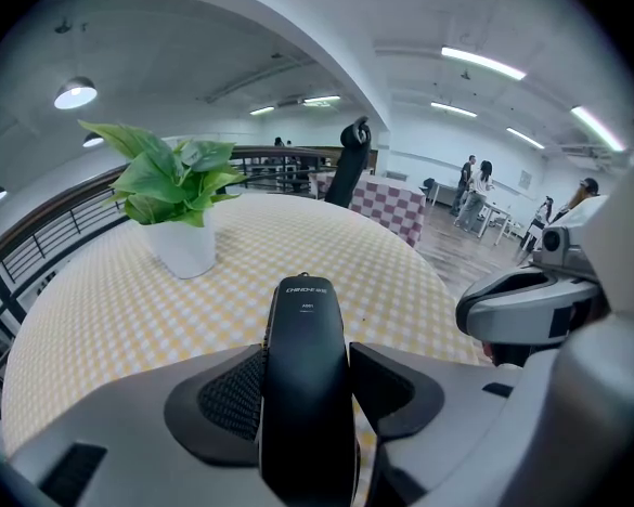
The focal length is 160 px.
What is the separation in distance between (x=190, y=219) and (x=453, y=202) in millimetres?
6156

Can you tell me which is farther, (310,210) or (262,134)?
(262,134)

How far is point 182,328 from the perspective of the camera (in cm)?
13.6

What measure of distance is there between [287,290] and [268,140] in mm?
7729

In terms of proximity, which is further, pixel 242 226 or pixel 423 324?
pixel 242 226

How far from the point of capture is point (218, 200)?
0.178 m

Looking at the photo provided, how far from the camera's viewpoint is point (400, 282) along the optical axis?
237mm

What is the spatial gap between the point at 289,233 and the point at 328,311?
0.828 ft

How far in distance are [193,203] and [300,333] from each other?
0.184 m

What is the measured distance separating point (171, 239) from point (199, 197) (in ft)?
0.201

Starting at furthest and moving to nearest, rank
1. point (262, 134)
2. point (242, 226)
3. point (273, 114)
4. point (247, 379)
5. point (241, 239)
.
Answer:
1. point (262, 134)
2. point (273, 114)
3. point (242, 226)
4. point (241, 239)
5. point (247, 379)

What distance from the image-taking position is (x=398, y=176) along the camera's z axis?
4988 mm

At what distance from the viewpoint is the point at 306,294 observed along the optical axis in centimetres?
12.1

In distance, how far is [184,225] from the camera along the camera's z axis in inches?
5.99

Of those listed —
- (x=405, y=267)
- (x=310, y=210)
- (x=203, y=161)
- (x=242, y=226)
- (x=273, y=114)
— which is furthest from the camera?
(x=273, y=114)

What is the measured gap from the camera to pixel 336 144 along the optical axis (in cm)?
506.9

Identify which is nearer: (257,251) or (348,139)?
(257,251)

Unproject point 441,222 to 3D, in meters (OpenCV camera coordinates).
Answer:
(2.940, -0.757, 3.375)

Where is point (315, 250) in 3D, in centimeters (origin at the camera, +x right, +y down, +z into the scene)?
(-0.2, -0.5, 29.1)

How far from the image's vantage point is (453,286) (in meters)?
1.543

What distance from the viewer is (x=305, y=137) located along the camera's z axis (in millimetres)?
5342

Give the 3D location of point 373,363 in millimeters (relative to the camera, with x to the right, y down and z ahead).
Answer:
(32, 61, 78)

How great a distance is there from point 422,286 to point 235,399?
0.269 metres
